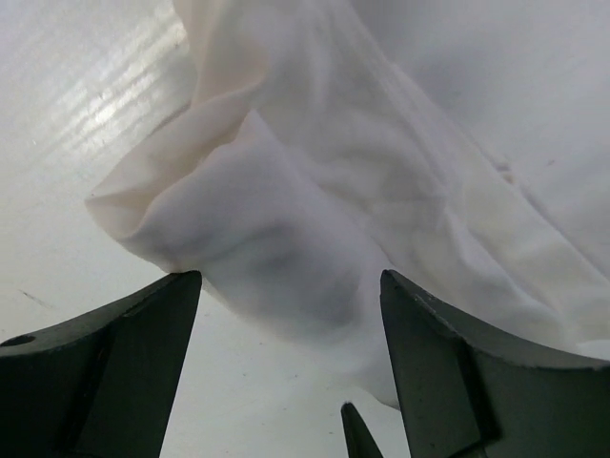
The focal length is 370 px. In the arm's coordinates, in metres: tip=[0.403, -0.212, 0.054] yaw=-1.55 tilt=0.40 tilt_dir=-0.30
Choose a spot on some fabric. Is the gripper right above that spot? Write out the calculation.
Fabric: pixel (310, 174)
Going straight down, the gripper lands at: (281, 228)
Gap right in the image: about 0.013 m
Gap up in the image: about 0.030 m
Image right, in the arm's axes = (cos(yaw), sin(yaw)) = (cos(-1.55), sin(-1.55)) = (0.021, -1.000)
Image up, in the arm's axes = (-sin(yaw), cos(yaw)) = (1.000, 0.021)
Move = gap right * image right + gap up * image up = 0.013 * (0.021, -1.000) + 0.030 * (1.000, 0.021) = (0.030, -0.012) m
Goal = tip + move = (0.403, -0.212) + (0.030, -0.012) = (0.433, -0.224) m
Length of the move = sqrt(0.030^2 + (-0.012)^2) = 0.032 m
Lined up (within 0.02 m)? 0.032 >= 0.02, so no
